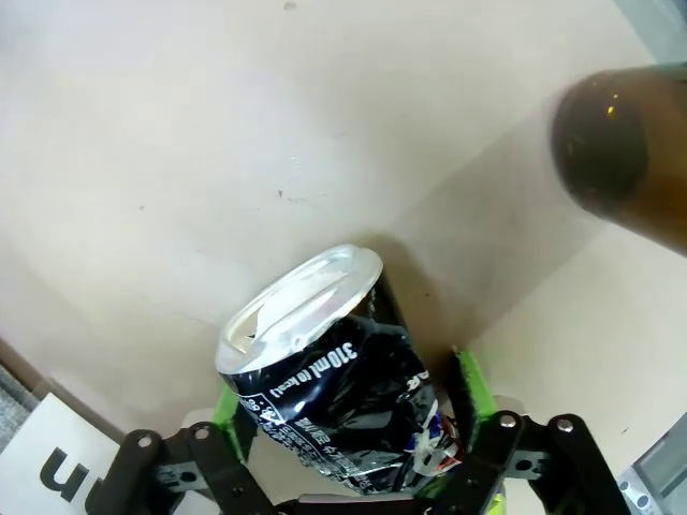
(1) Which sits further from the lens, the surface at column 157, row 353 or the surface at column 57, row 176?
Solution: the surface at column 157, row 353
(2) Which sits further from the lens, the surface at column 464, row 358 or the surface at column 337, row 75?
Solution: the surface at column 464, row 358
(3) If I'm looking through this camera, how far away is the surface at column 24, row 201? Give it in centimetres.
Solution: approx. 13 centimetres
(4) What distance separates the surface at column 176, row 299 from the camera? Give it in centimetres.
Solution: approx. 14 centimetres
(5) What depth would a depth sensor at the camera report for the surface at column 512, row 342? Give it in centimetres.
Solution: approx. 15 centimetres
(6) Estimate, in the real 3D scene, the distance from the surface at column 337, row 75 to the surface at column 157, row 353. Give it in centimetres.
Solution: approx. 13 centimetres
